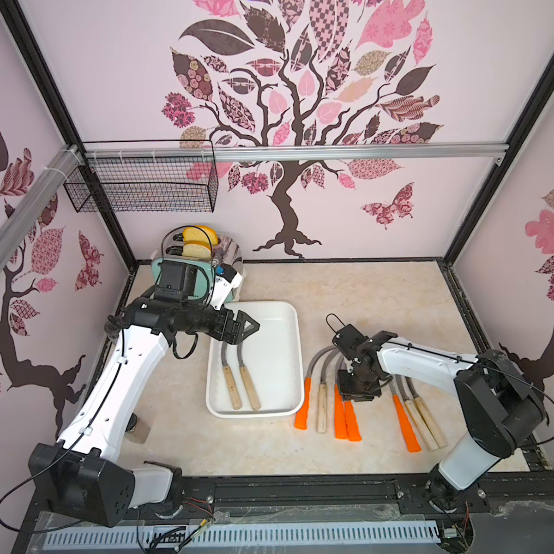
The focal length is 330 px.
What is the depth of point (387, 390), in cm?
92.5
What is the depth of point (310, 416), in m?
0.876
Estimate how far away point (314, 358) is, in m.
0.989
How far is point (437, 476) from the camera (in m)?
0.666
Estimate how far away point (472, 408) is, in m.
0.477
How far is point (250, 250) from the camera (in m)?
1.251
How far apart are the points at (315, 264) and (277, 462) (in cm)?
68.1
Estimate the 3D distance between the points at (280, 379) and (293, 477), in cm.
24.3
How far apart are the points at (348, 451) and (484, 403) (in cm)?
44.7
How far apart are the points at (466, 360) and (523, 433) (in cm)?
11.6
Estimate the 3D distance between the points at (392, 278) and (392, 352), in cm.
61.7
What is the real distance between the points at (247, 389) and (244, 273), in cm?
41.8
